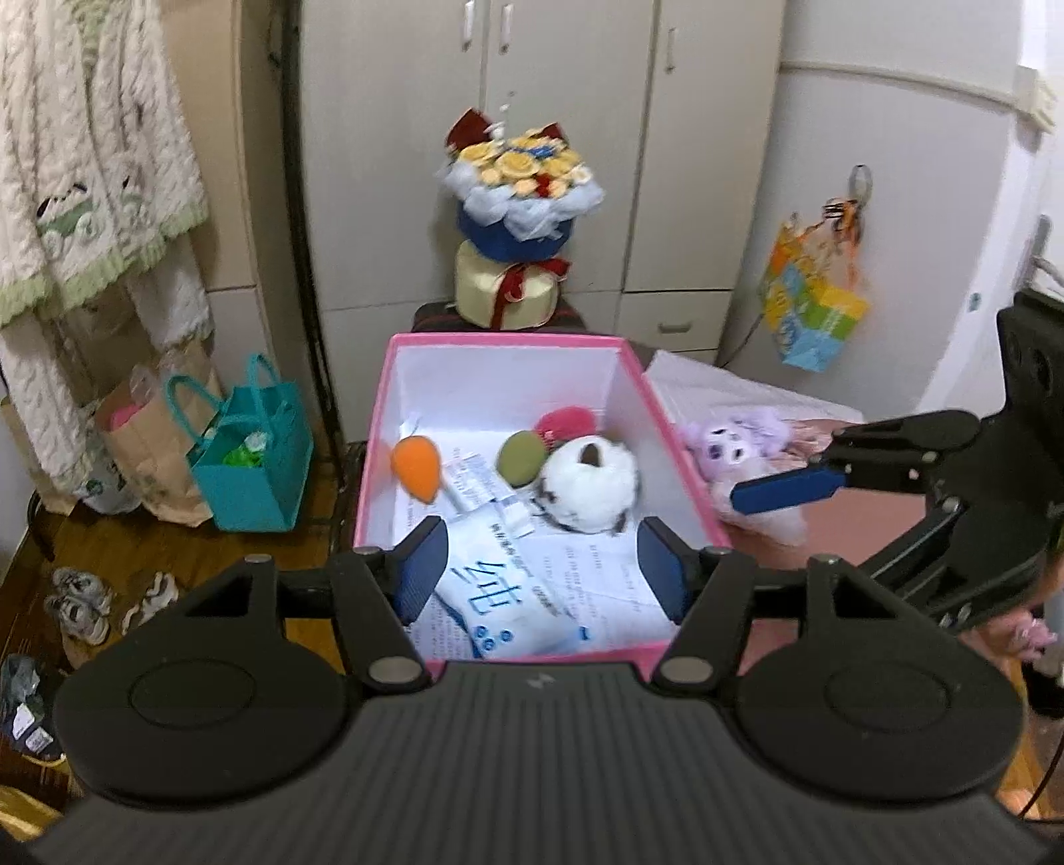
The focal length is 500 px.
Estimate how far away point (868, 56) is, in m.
0.638
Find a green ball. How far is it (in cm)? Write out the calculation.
Location: (523, 456)
Endpoints: (502, 478), (541, 439)
Size in the image = √((541 − 502)² + (478 − 439)²) = 55 px
True size ≈ 4.8 cm
Distance = focal length × true size ÷ size in the image = 500 × 4.8 ÷ 55 = 43.6 cm
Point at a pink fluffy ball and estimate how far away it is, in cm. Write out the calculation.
Location: (566, 423)
Endpoints: (537, 433), (595, 415)
Size in the image = √((595 − 537)² + (433 − 415)²) = 61 px
True size ≈ 5.5 cm
Distance = focal length × true size ÷ size in the image = 500 × 5.5 ÷ 61 = 45.1 cm
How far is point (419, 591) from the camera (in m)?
0.119
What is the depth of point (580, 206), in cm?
75.2
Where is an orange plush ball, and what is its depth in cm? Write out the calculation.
Location: (416, 466)
Endpoints: (400, 439), (438, 493)
Size in the image = √((438 − 400)² + (493 − 439)²) = 66 px
True size ≈ 5.4 cm
Distance = focal length × true size ÷ size in the image = 500 × 5.4 ÷ 66 = 40.9 cm
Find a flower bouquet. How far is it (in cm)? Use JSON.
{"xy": [523, 193], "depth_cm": 70.4}
